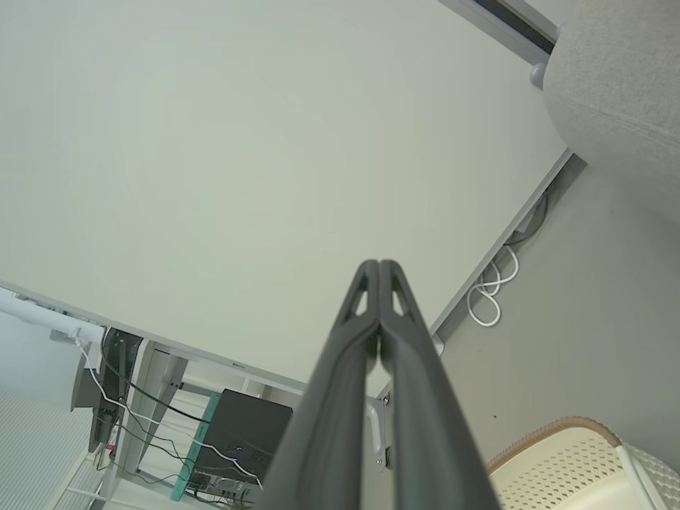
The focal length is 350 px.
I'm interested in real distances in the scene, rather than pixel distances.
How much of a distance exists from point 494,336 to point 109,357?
1175 millimetres

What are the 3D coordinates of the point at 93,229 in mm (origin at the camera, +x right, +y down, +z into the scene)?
(-540, -57, 817)

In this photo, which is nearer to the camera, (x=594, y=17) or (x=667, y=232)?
(x=594, y=17)

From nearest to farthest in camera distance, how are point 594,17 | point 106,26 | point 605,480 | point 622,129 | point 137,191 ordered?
point 622,129
point 594,17
point 605,480
point 106,26
point 137,191

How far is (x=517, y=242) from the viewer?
2.743 feet

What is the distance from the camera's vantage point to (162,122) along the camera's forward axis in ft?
2.277

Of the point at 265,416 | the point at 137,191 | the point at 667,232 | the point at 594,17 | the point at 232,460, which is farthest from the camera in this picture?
the point at 265,416

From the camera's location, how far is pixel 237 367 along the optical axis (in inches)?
40.19

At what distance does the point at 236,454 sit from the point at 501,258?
5.253ft

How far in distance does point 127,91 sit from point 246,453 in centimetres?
168.7

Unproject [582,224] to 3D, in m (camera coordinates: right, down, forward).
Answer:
(0.503, -0.064, 0.663)

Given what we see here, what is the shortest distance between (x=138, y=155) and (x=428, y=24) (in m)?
0.605

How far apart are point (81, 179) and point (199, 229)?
24.3 cm

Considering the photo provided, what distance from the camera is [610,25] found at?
0.270 m

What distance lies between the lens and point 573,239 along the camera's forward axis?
2.197 feet

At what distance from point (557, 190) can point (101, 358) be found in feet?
4.685

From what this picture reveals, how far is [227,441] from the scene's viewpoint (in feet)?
5.633

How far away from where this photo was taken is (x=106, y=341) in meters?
1.140

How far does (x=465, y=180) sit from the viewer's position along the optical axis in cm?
72.3

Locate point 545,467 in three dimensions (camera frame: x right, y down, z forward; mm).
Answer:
(281, 295, 440)

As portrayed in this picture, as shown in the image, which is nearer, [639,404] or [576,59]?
[576,59]

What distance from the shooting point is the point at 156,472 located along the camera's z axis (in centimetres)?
181.9

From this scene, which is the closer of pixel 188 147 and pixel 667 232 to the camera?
pixel 667 232
